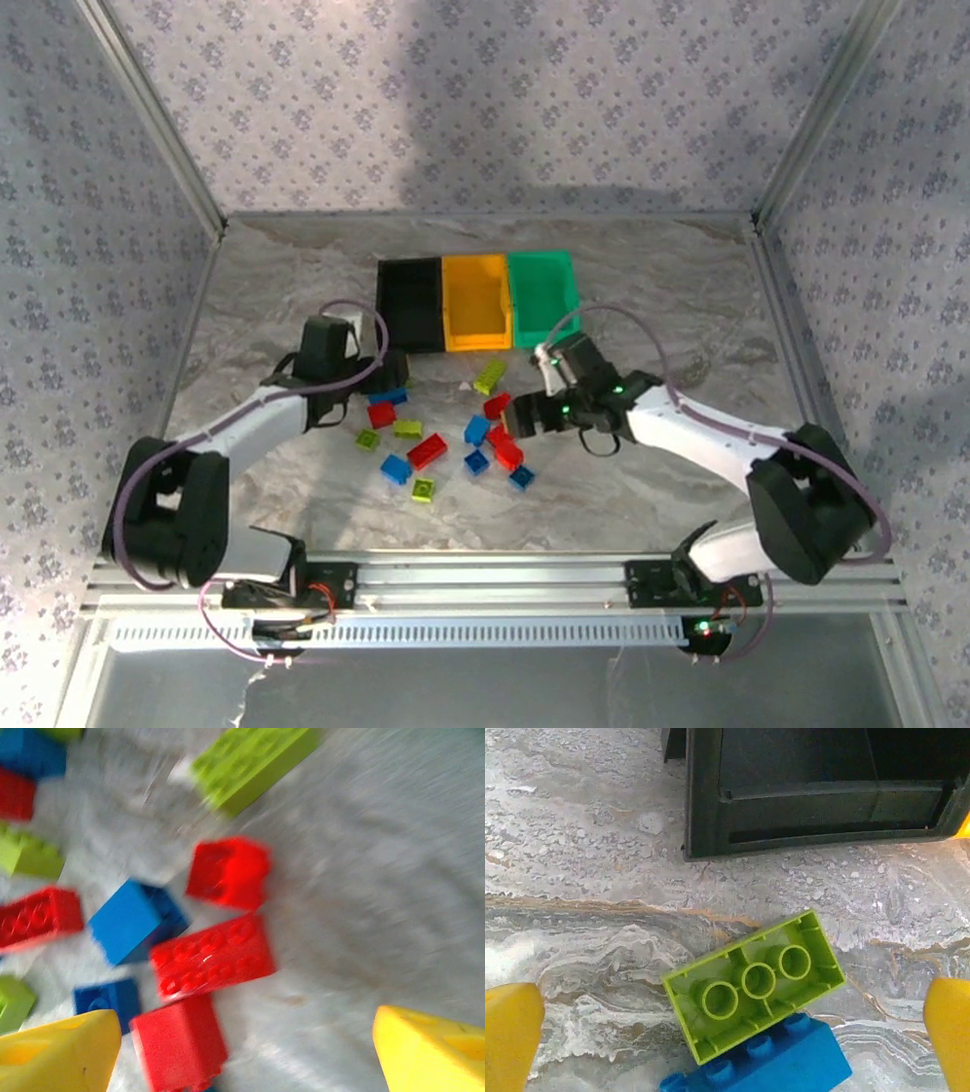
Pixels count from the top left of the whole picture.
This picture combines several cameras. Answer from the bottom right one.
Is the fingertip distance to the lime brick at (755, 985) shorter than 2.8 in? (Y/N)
Y
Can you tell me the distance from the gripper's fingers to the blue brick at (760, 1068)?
4.8 cm
